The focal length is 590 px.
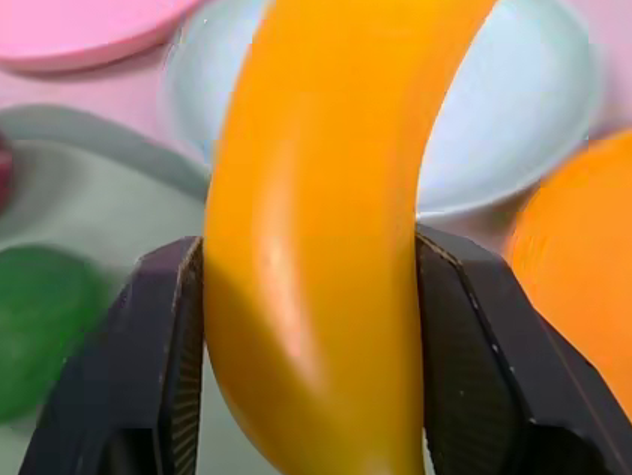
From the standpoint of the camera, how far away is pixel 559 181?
227 mm

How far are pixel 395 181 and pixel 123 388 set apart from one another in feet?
0.156

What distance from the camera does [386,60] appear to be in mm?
86

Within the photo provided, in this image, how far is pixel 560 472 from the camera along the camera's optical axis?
63 millimetres

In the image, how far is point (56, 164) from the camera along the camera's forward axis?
0.274m

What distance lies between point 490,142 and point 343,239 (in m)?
0.194

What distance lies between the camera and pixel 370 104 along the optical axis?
0.085m

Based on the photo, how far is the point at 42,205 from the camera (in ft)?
0.851

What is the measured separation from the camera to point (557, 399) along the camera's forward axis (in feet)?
0.209

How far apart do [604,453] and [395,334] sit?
0.094 feet

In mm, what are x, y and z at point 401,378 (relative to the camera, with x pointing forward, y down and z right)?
(82, 19, 11)

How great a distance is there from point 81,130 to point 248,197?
0.770 feet

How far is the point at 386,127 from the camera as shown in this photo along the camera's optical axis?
86mm

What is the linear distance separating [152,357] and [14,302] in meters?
0.137

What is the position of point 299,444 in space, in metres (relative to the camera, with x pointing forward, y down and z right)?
(0.080, 0.027, -0.002)

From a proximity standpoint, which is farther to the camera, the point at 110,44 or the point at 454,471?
the point at 110,44

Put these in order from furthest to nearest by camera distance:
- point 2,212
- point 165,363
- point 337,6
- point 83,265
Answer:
1. point 2,212
2. point 83,265
3. point 337,6
4. point 165,363

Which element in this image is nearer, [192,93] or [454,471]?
[454,471]

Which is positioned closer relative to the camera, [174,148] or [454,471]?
[454,471]

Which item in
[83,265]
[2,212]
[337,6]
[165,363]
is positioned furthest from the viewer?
[2,212]

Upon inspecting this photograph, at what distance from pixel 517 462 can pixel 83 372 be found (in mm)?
46

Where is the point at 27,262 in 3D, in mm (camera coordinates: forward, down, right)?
(192, 9, -98)

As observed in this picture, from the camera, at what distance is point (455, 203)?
0.755ft
